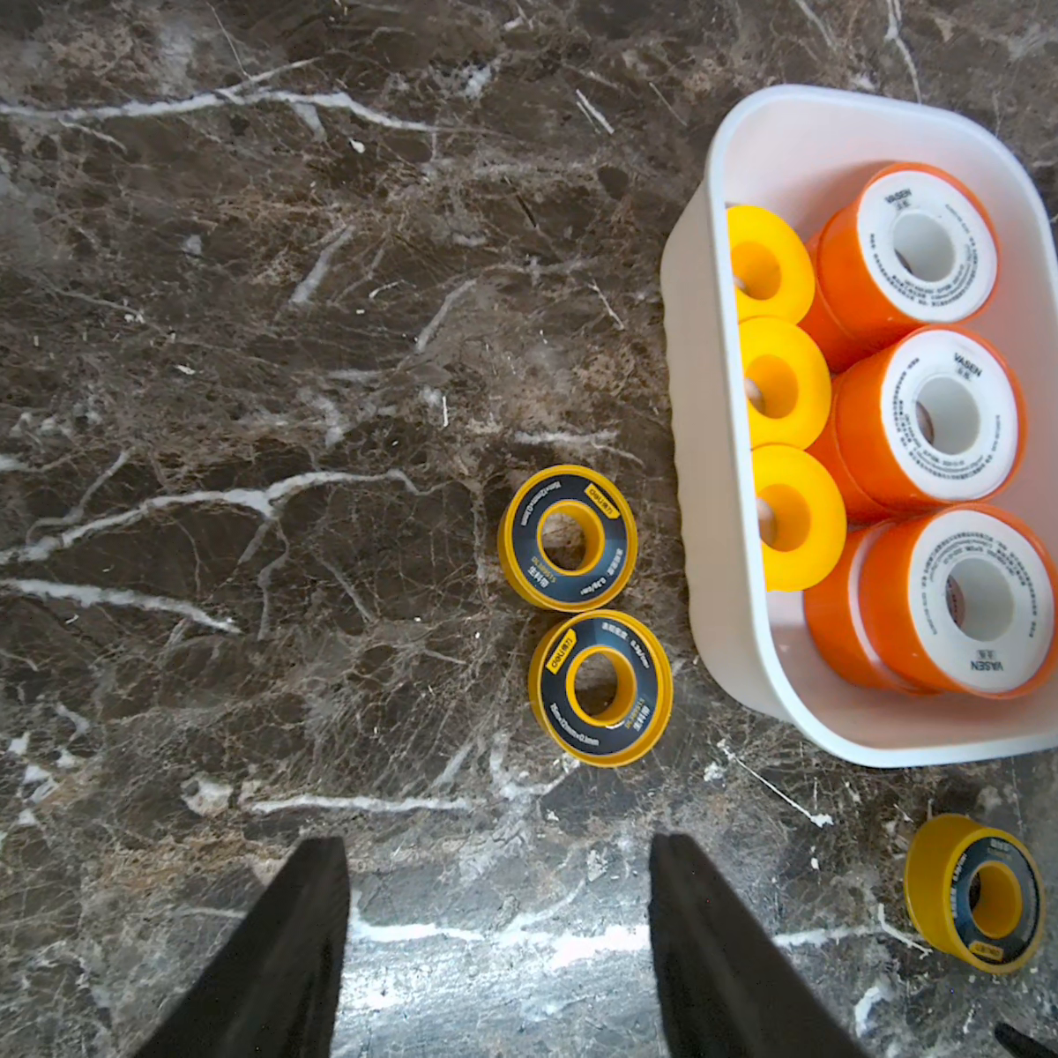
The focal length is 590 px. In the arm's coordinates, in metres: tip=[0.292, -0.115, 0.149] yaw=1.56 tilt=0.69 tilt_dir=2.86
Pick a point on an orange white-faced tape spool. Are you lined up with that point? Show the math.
Orange white-faced tape spool: pixel (903, 255)
Going straight down, the gripper lands at: (418, 737)
Gap right in the image ≈ 0.217 m
Gap up in the image ≈ 0.200 m
Image right, in the arm's axes = (cos(yaw), sin(yaw)) = (cos(1.56), sin(1.56)) = (0.011, 1.000)
Image up, in the arm's axes = (-sin(yaw), cos(yaw)) = (-1.000, 0.011)
Move = gap right × image right + gap up × image up = 0.217 × (0.011, 1.000) + 0.200 × (-1.000, 0.011) = (-0.198, 0.219) m
Goal = tip + move = (0.292, -0.115) + (-0.198, 0.219) = (0.094, 0.104) m
Distance to move = √((-0.198)² + 0.219²) = 0.295 m
Lined up (within 0.02 m)? 0.295 ≥ 0.02, so no
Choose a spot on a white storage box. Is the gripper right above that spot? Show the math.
White storage box: pixel (803, 145)
Going straight down, the gripper lands at: (418, 737)
Gap right in the image ≈ 0.158 m
Gap up in the image ≈ 0.235 m
Image right, in the arm's axes = (cos(yaw), sin(yaw)) = (cos(1.56), sin(1.56)) = (0.011, 1.000)
Image up, in the arm's axes = (-sin(yaw), cos(yaw)) = (-1.000, 0.011)
Move = gap right × image right + gap up × image up = 0.158 × (0.011, 1.000) + 0.235 × (-1.000, 0.011) = (-0.233, 0.161) m
Goal = tip + move = (0.292, -0.115) + (-0.233, 0.161) = (0.059, 0.046) m
Distance to move = √((-0.233)² + 0.161²) = 0.283 m
Lined up (within 0.02 m)? 0.283 ≥ 0.02, so no
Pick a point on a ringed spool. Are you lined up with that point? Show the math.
Ringed spool: pixel (973, 879)
Going straight down, the gripper lands at: (418, 737)
Gap right in the image ≈ 0.245 m
Gap up in the image ≈ -0.062 m
Image right, in the arm's axes = (cos(yaw), sin(yaw)) = (cos(1.56), sin(1.56)) = (0.011, 1.000)
Image up, in the arm's axes = (-sin(yaw), cos(yaw)) = (-1.000, 0.011)
Move = gap right × image right + gap up × image up = 0.245 × (0.011, 1.000) + (-0.062) × (-1.000, 0.011) = (0.065, 0.244) m
Goal = tip + move = (0.292, -0.115) + (0.065, 0.244) = (0.357, 0.129) m
Distance to move = √(0.065² + 0.244²) = 0.253 m
Lined up (within 0.02 m)? 0.253 ≥ 0.02, so no
